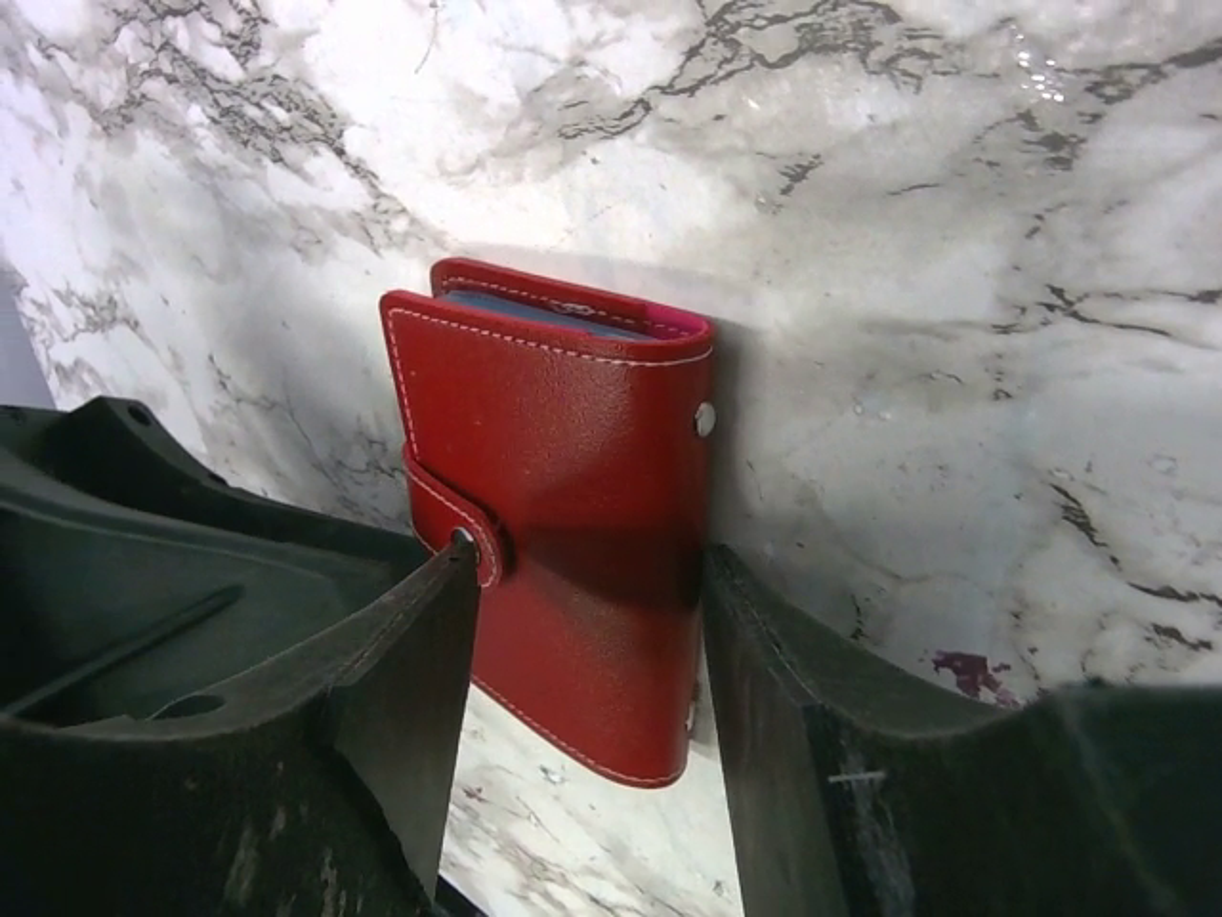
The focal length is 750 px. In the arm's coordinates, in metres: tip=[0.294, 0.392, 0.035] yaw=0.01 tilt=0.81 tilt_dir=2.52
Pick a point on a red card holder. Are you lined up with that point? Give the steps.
Red card holder: at (558, 447)
Going straight down, the gripper lands at: (587, 562)
Error right in the image ≈ -0.004 m
Error up in the image ≈ 0.024 m
Image right, in the arm's axes = (cos(yaw), sin(yaw)) = (cos(0.01), sin(0.01)) = (1.000, 0.010)
Image up, in the arm's axes = (-sin(yaw), cos(yaw)) = (-0.010, 1.000)
Move = error right × image right + error up × image up = -0.004 × (1.000, 0.010) + 0.024 × (-0.010, 1.000) = (-0.004, 0.024) m
Goal = tip + move = (0.294, 0.392) + (-0.004, 0.024) = (0.290, 0.416) m
Distance to move = √((-0.004)² + 0.024²) = 0.024 m
Lined up (within 0.02 m)? 0.024 ≥ 0.02, so no
